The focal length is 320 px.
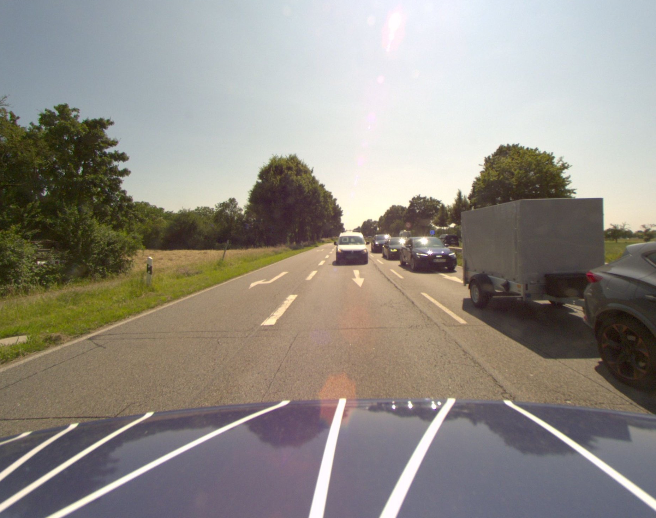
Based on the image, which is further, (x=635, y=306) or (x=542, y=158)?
(x=542, y=158)

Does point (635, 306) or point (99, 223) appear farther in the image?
point (99, 223)

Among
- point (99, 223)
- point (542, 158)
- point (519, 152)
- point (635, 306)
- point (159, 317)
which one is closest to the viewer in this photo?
point (635, 306)

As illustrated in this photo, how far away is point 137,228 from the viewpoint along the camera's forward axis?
2748 inches

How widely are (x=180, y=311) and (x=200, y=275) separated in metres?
7.58

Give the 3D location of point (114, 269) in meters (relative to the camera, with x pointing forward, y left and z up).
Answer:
(20.06, 12.72, -0.57)

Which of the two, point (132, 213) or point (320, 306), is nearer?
point (320, 306)

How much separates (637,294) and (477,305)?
11.5 feet

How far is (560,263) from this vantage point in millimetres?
4987

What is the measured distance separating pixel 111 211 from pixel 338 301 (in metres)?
18.9

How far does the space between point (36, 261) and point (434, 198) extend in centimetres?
7418

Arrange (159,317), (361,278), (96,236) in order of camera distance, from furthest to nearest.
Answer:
(96,236)
(361,278)
(159,317)

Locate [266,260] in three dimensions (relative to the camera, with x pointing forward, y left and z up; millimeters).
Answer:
(23073, 4275, -46)

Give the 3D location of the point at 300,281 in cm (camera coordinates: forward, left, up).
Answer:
(1203, 99, -83)

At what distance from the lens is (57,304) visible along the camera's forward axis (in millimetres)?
8638

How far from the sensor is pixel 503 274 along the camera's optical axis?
18.4 ft

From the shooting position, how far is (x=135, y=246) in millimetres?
21143

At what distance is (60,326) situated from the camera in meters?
6.56

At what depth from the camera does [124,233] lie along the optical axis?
22.6 metres

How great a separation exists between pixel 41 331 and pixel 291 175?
38.6 metres

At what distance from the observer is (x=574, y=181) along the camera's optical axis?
31.9 meters

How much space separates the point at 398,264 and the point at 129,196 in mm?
18635

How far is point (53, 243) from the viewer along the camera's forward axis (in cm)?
1733
